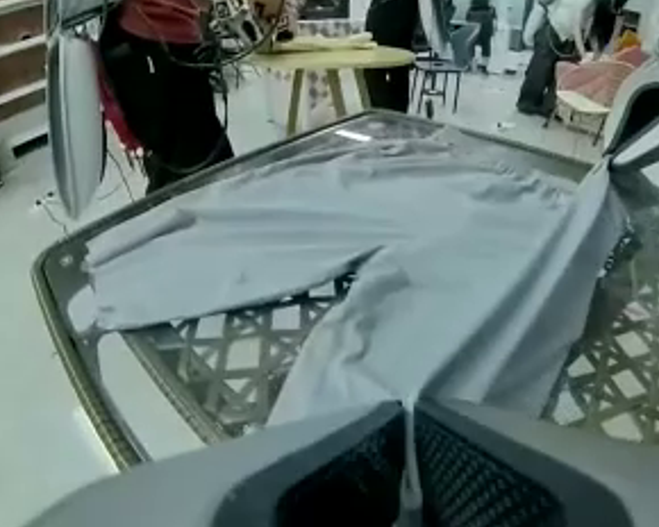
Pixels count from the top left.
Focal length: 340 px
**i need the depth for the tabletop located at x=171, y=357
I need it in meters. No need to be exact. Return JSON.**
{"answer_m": 0.23}

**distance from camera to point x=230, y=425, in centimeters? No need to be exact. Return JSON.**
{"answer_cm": 20}

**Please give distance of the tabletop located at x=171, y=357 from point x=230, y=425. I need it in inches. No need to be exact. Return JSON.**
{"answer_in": 3}

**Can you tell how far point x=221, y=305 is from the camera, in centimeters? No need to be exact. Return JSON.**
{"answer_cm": 26}

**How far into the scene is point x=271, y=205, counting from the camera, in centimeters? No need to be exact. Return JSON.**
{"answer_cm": 36}

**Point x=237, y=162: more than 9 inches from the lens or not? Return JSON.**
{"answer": true}

